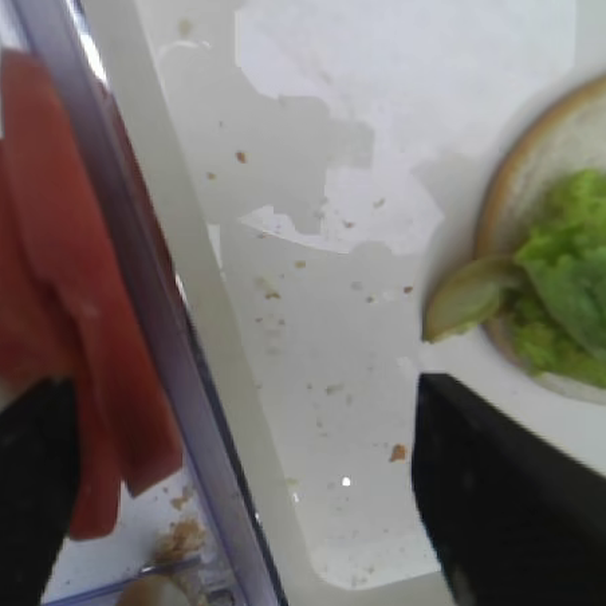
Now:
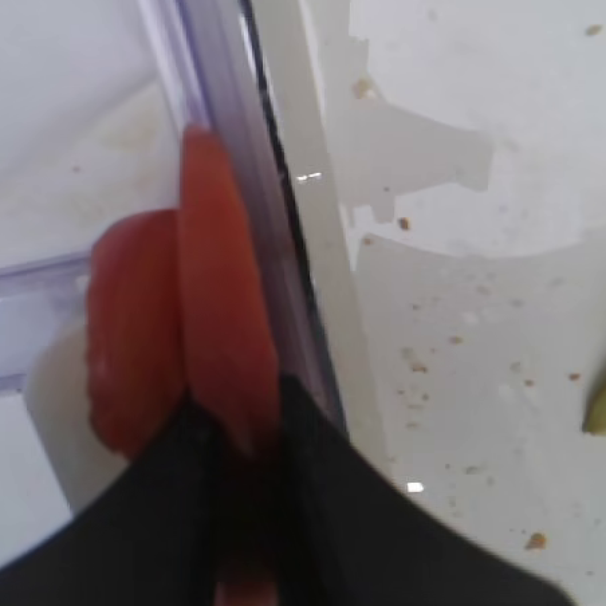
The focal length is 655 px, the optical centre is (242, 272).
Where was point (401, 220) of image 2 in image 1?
[238, 154]
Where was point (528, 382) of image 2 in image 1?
[369, 299]
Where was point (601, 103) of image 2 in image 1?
[395, 34]
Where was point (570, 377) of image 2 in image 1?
[404, 290]
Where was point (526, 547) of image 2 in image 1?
[390, 459]
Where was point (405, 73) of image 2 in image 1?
[223, 12]
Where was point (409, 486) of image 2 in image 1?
[278, 412]
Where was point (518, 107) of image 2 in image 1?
[325, 41]
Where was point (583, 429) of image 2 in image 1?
[422, 339]
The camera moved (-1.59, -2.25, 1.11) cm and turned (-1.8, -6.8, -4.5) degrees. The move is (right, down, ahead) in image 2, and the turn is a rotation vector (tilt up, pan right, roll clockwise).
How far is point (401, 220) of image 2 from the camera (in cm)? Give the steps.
Same point in image 1: (238, 154)
Lens distortion: small
Corrected for the turn = (238, 154) rotated by (1.8, 6.8, 4.5) degrees = (326, 135)
Disparity in y = 135 − 220 = -85 px
Pixels from centre = 135 − 272 = -137 px
Depth = (focal length × move down − pixels from centre × move ahead) ÷ disparity = (655 × (-2.25) − (-137) × 1.11) ÷ (-85) = (-1473.75 − (-152.07)) ÷ (-85) = -1321.68 ÷ (-85) = 15.5 cm
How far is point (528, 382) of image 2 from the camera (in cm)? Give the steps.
Same point in image 1: (369, 299)
Lens distortion: small
Corrected for the turn = (369, 299) rotated by (1.8, 6.8, 4.5) degrees = (450, 292)
Disparity in y = 292 − 382 = -90 px
Pixels from centre = 292 − 272 = 20 px
Depth = (focal length × move down − pixels from centre × move ahead) ÷ disparity = (655 × (-2.25) − 20 × 1.11) ÷ (-90) = (-1473.75 − 22.2) ÷ (-90) = -1495.95 ÷ (-90) = 16.6 cm
